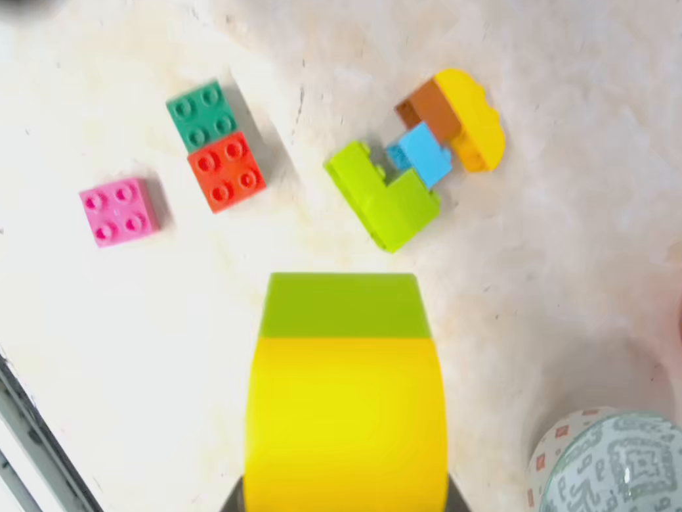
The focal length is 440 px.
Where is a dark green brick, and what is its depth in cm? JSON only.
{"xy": [199, 112], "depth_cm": 24.6}
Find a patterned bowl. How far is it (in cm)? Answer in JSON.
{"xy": [624, 493], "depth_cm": 30.7}
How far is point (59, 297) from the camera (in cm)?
25.9
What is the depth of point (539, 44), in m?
0.298
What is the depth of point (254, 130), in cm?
27.1
